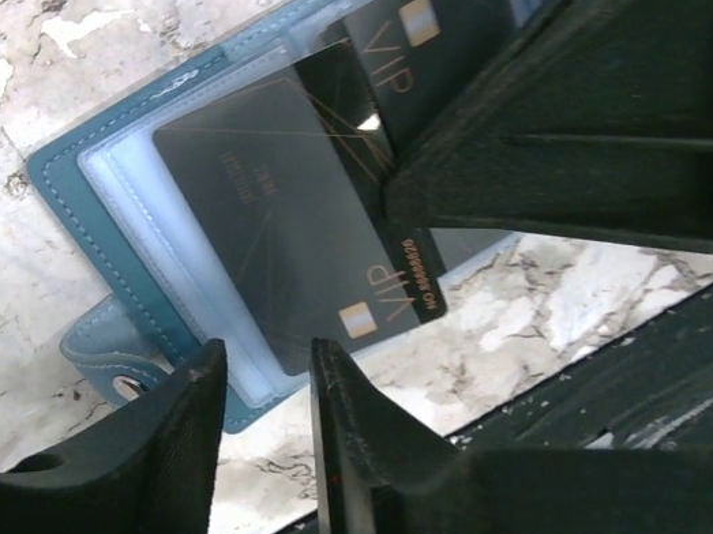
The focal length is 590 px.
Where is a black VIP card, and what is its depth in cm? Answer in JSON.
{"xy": [277, 157], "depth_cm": 15.5}
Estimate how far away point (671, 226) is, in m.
0.130
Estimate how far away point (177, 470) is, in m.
0.086
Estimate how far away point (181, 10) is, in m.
0.147
